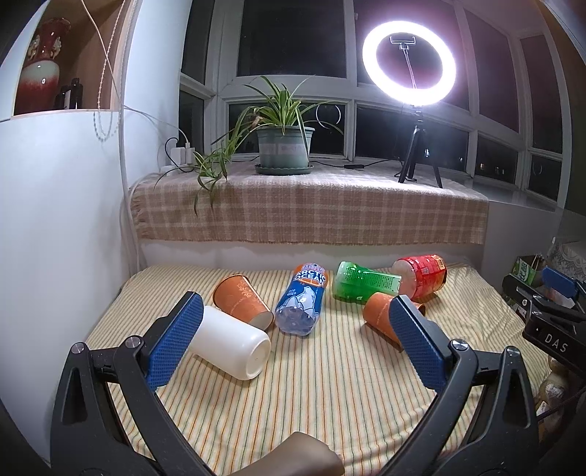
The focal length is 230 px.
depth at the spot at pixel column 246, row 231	470 mm
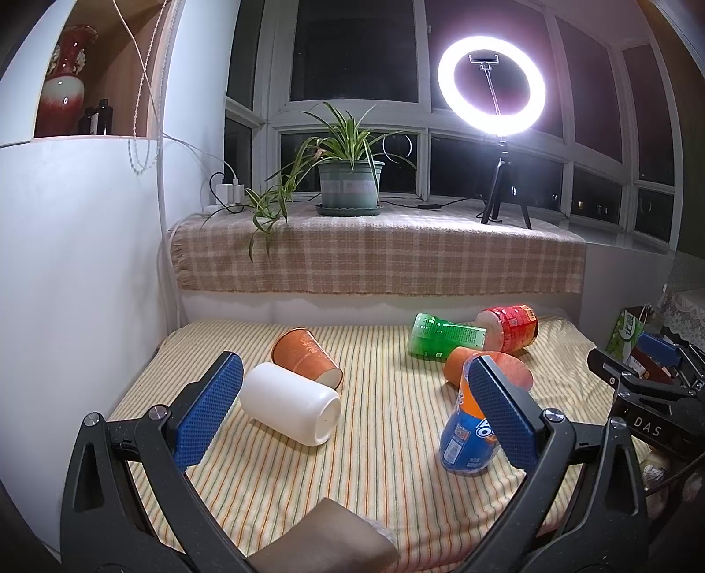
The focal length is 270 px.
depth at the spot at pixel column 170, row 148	432 mm
